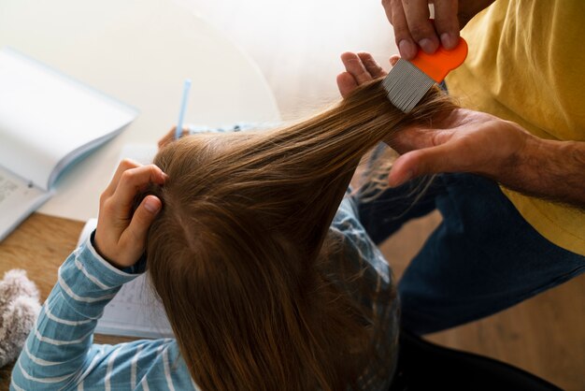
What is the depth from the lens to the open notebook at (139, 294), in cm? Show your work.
Edge pixels: (123, 146), (139, 337)
Physical span across the line of sight ≈ 27.9 cm
Span in the image = sqrt((139 - 123)^2 + (337 - 146)^2) = 192 px
Focal length ≈ 490 px
Depth = focal length * physical span / span in the image = 490 * 27.9 / 192 = 71.2 cm
